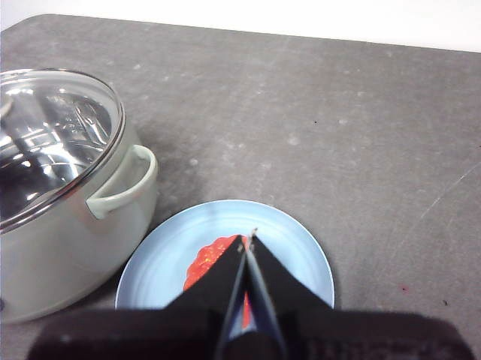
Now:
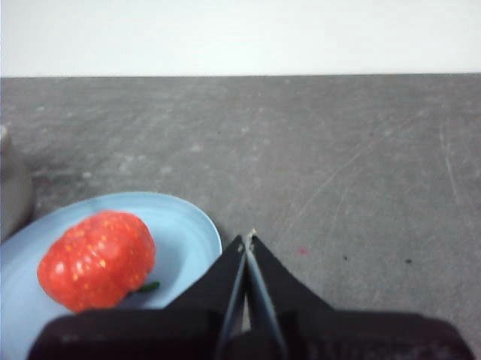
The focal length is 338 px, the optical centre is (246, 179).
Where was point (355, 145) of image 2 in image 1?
[464, 161]
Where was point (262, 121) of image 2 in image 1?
[362, 112]
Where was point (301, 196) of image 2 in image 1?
[403, 220]
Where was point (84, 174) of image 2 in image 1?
[191, 160]
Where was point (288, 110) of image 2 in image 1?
[390, 99]
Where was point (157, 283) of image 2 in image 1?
hidden
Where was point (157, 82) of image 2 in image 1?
[247, 41]
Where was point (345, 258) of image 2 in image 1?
[445, 303]
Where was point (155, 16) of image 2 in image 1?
out of view
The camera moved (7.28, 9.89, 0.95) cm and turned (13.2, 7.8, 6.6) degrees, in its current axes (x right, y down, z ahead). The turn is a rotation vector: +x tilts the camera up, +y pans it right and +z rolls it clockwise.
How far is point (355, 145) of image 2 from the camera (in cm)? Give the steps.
Same point in image 1: (464, 161)
Lens distortion: small
With the camera's turn undone = (464, 161) rotated by (-13.2, -7.8, -6.6) degrees = (406, 217)
Shift in y = 217 - 145 = 72 px
Pixels from centre = 217 - 179 = 38 px
Depth = (focal length × move down - pixels from centre × move ahead) / shift = (338 × 9.89 - 38 × 0.95) / 72 = (3342.82 - 36.1) / 72 = 3306.72 / 72 = 45.9 cm
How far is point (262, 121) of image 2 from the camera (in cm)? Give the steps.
Same point in image 1: (362, 112)
Lens distortion: small
With the camera's turn undone = (362, 112) rotated by (-13.2, -7.8, -6.6) degrees = (307, 182)
Shift in y = 182 - 121 = 61 px
Pixels from centre = 182 - 179 = 3 px
Depth = (focal length × move down - pixels from centre × move ahead) / shift = (338 × 9.89 - 3 × 0.95) / 61 = (3342.82 - 2.85) / 61 = 3339.97 / 61 = 54.8 cm
